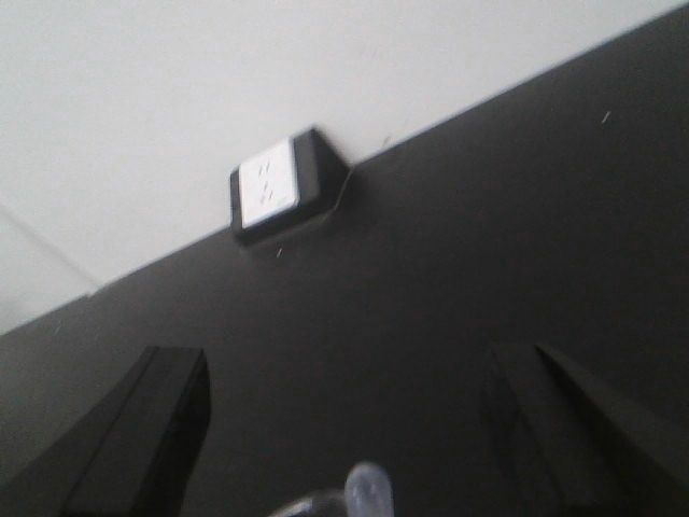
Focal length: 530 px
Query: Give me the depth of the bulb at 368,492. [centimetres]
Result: ~29.5cm
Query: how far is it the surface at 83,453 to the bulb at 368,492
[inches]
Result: ~9.7in
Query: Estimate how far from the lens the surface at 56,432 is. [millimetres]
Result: ~609mm
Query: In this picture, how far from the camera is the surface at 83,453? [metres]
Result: ~0.079m
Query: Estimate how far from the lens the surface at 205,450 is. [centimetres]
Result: ~40.6cm
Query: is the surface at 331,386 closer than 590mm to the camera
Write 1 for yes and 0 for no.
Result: 1
